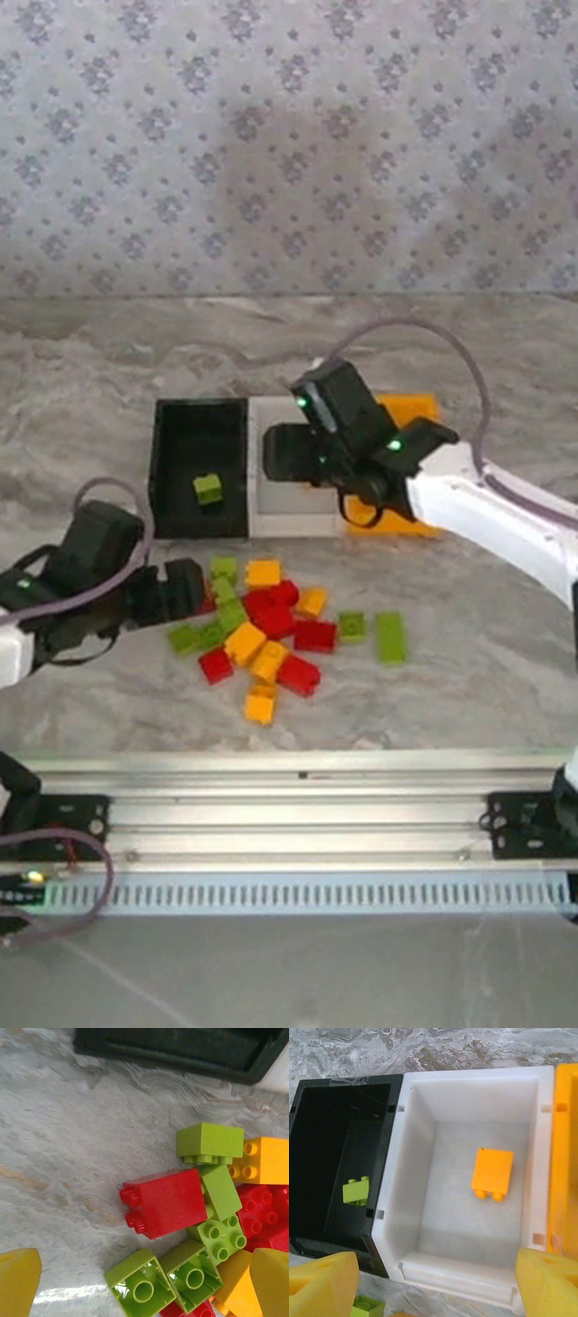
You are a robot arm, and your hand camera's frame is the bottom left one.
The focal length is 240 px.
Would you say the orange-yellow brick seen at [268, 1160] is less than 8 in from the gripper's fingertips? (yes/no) yes
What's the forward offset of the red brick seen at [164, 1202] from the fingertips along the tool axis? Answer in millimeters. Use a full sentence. Counting only the direction the gripper points, the red brick seen at [164, 1202] is ahead of the jaw tips by 43 mm.
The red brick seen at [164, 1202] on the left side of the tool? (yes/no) no
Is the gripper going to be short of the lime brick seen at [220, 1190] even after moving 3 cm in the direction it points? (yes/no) yes
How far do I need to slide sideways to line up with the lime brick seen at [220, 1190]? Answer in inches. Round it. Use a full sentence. The lateral offset of the lime brick seen at [220, 1190] from the gripper fingertips is 2 in right.
